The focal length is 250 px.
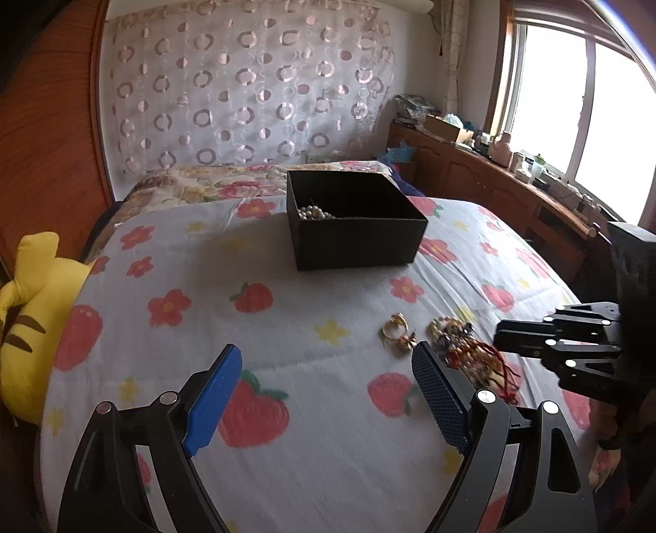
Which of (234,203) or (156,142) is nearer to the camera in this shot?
(234,203)

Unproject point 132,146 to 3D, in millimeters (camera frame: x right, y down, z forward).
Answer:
(-1508, -1017, 1303)

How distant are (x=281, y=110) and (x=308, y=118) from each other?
0.758ft

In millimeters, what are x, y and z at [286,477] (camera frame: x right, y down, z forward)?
(-23, 112, 108)

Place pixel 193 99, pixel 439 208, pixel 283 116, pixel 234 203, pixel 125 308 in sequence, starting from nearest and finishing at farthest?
pixel 125 308 < pixel 234 203 < pixel 439 208 < pixel 193 99 < pixel 283 116

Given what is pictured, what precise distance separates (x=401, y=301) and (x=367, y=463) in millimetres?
143

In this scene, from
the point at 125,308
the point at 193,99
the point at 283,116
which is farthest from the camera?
the point at 283,116

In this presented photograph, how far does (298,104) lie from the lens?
5.248 ft

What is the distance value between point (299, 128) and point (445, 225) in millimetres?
1828

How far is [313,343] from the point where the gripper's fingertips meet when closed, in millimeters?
53

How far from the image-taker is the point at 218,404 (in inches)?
3.20

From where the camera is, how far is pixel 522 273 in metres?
0.28

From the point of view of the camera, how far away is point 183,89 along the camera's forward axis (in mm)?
1199

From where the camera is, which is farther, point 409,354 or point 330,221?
point 330,221

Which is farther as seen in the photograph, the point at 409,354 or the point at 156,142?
the point at 156,142

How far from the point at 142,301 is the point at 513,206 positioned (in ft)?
5.07

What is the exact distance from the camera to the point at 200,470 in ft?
0.33

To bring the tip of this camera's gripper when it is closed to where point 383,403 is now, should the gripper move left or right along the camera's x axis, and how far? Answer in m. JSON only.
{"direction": "right", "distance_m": 0.037}

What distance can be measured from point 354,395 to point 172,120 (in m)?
2.07

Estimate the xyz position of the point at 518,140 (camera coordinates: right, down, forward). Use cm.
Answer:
(146.7, -106.4, 129.2)

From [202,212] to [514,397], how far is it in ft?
1.34

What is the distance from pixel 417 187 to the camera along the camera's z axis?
1808 millimetres

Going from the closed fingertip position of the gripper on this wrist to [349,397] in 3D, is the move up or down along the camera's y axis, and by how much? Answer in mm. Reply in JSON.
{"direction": "down", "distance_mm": 43}

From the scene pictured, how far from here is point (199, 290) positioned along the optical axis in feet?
0.68

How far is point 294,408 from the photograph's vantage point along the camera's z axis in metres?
0.14

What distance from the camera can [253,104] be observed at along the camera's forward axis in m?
1.49

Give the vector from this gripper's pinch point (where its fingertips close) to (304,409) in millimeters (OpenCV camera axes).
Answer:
(-15, 47, 12)
